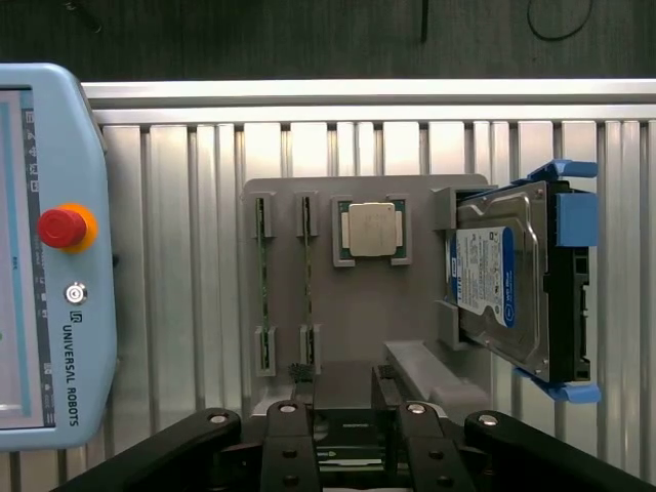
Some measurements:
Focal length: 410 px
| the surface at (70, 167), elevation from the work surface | 4.1 centimeters |
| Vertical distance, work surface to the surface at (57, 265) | 3.8 centimeters |
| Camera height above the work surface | 34.9 centimeters |
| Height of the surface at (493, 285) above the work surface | 10.1 centimeters |
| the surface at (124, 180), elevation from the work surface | 0.0 centimeters |
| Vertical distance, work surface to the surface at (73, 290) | 3.8 centimeters |
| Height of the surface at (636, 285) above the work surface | 0.0 centimeters |
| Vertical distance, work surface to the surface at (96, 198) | 3.9 centimeters |
